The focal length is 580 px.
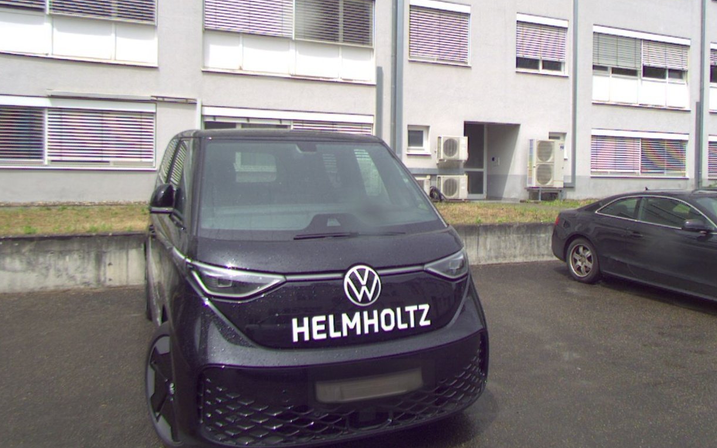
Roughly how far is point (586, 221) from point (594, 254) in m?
0.46

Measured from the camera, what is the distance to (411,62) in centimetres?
1494

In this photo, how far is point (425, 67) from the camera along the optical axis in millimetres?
15106

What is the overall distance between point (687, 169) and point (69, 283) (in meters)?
18.8

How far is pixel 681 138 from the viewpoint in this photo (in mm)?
19096

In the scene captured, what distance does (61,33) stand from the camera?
39.9 ft

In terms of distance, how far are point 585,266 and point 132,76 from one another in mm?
9885

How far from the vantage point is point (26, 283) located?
7290 mm

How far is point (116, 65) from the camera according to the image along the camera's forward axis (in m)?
12.4

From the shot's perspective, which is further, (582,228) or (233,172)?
(582,228)

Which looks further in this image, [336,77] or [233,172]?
[336,77]

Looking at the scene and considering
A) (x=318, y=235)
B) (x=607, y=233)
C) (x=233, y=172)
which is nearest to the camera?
(x=318, y=235)

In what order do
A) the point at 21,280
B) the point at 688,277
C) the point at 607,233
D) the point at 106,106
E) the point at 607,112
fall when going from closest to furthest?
the point at 688,277, the point at 21,280, the point at 607,233, the point at 106,106, the point at 607,112

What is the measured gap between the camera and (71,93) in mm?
12080

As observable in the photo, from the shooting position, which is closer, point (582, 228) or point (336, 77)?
point (582, 228)

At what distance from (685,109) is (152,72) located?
54.2ft

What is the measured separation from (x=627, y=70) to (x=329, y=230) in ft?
71.4

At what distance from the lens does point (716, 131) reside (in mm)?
19325

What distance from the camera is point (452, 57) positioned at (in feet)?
50.6

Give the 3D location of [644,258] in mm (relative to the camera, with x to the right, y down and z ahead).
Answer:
(3663, 412, 7382)

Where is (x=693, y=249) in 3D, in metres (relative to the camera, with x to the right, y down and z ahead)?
(3.90, 0.28, 6.71)

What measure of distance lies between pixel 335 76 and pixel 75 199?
652 centimetres

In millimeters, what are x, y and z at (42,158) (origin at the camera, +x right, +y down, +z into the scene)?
(-6549, -1336, 12163)
